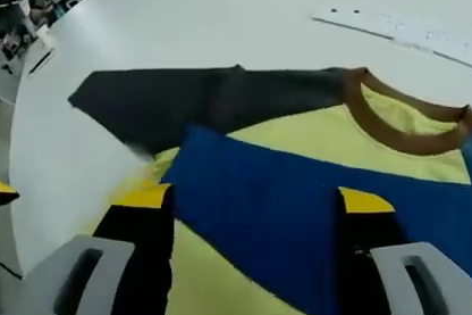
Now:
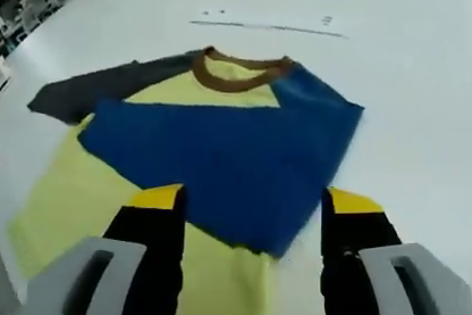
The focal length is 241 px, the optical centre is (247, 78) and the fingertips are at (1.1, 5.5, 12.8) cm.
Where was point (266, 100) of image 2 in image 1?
[456, 173]
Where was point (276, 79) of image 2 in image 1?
[466, 140]
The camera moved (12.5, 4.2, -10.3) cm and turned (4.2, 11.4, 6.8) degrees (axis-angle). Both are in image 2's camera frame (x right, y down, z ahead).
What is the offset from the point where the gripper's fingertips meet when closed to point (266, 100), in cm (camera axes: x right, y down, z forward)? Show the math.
Same point in image 1: (456, 173)
Lens distortion: too large to triangulate
Depth by eye ≈ 25.3 cm
Right of the camera = (x - centre x) * depth / focal length = (266 - 247) * 25.3 / 241 = 2.0 cm
Down from the camera = (y - centre y) * depth / focal length = (100 - 78) * 25.3 / 241 = 2.3 cm
Offset = (right, down, depth) - fingertips = (2.0, 2.3, 25.3) - (1.1, 5.5, 12.8) = (0.9, -3.2, 12.5) cm
Between the fingers? no
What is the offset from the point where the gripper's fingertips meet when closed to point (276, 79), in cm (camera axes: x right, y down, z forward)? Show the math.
Same point in image 1: (466, 140)
Lens distortion: too large to triangulate
Depth by eye ≈ 27.1 cm
Right of the camera = (x - centre x) * depth / focal length = (276 - 247) * 27.1 / 241 = 3.3 cm
Down from the camera = (y - centre y) * depth / focal length = (79 - 78) * 27.1 / 241 = 0.1 cm
Offset = (right, down, depth) - fingertips = (3.3, 0.1, 27.1) - (1.1, 5.5, 12.8) = (2.2, -5.4, 14.3) cm
Between the fingers? no
